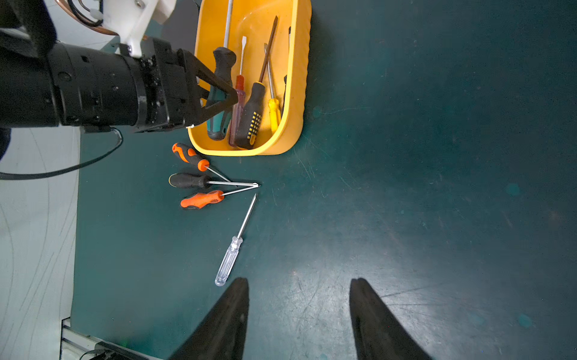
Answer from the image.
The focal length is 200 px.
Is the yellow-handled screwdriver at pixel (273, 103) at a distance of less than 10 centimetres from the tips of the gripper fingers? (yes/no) No
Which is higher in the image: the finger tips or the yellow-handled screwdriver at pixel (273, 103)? The yellow-handled screwdriver at pixel (273, 103)
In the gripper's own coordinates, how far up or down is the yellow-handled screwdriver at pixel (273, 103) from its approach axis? Up by 4.8 centimetres
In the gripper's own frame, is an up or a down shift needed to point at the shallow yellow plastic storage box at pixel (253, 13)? Up
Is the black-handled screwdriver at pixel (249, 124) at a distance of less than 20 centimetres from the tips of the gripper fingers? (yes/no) No
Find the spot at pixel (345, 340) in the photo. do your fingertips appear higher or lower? Higher
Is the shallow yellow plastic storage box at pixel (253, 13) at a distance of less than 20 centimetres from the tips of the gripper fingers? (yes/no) No
